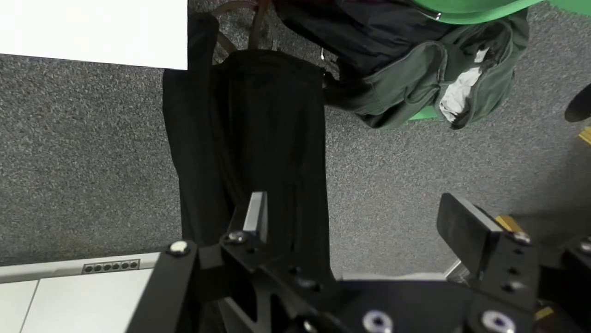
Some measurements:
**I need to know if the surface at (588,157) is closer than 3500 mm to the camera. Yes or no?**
Yes

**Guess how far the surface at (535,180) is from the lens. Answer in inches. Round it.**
99 in

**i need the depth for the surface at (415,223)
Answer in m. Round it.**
2.54 m

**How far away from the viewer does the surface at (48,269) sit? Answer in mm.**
1821 mm

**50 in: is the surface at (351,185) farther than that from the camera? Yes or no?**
Yes

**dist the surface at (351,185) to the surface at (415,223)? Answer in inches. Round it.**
35 in

